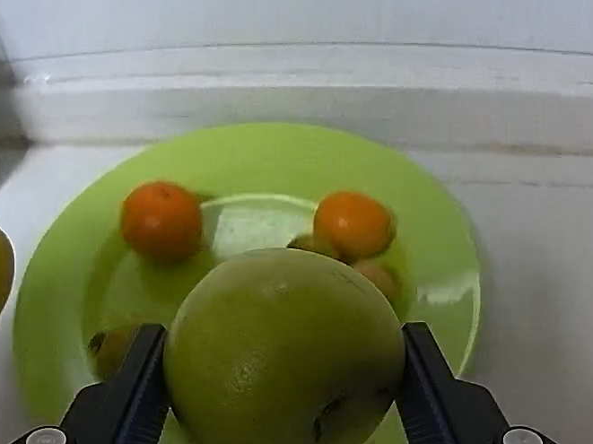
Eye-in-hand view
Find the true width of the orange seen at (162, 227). 4.0 cm.
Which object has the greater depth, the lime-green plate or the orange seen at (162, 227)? The lime-green plate.
